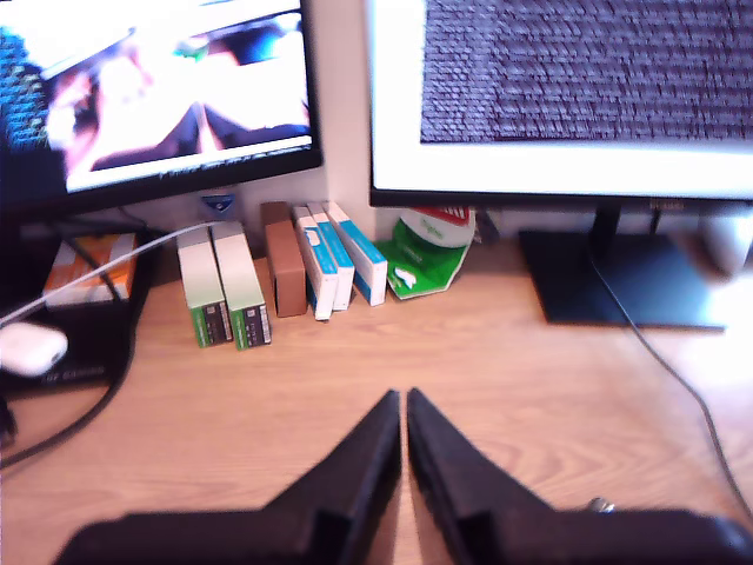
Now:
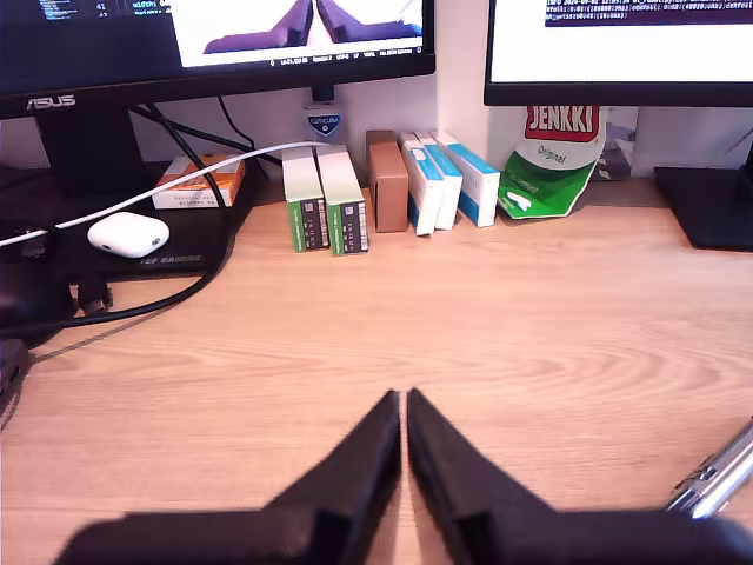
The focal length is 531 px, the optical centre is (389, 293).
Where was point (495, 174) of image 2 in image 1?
[383, 263]
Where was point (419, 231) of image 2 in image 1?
[318, 316]
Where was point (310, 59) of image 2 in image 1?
[201, 166]
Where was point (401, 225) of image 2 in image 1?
[301, 309]
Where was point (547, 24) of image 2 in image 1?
[422, 142]
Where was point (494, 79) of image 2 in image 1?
[378, 186]
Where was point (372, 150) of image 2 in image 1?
[267, 230]
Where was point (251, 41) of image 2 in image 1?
[140, 155]
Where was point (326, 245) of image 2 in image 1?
[230, 339]
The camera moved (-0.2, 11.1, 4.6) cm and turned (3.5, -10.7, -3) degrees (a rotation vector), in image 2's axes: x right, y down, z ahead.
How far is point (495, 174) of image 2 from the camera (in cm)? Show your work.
Match in image 1: (383, 263)
Lens distortion: small
With the camera's turn undone = (383, 263) rotated by (-3.5, 10.7, 3) degrees = (484, 298)
Shift in y = 298 - 174 = 124 px
Pixels from centre = 298 - 293 = 5 px
Depth = (focal length × move down - pixels from centre × move ahead) / shift = (531 × 11.1 - 5 × 4.6) / 124 = (5894.1 - 23) / 124 = 5871.1 / 124 = 47.3 cm
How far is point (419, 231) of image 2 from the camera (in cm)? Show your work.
Match in image 1: (318, 316)
Lens distortion: small
With the camera's turn undone = (318, 316) rotated by (-3.5, 10.7, 3) degrees = (416, 347)
Shift in y = 347 - 231 = 116 px
Pixels from centre = 347 - 293 = 54 px
Depth = (focal length × move down - pixels from centre × move ahead) / shift = (531 × 11.1 - 54 × 4.6) / 116 = (5894.1 - 248.4) / 116 = 5645.7 / 116 = 48.7 cm
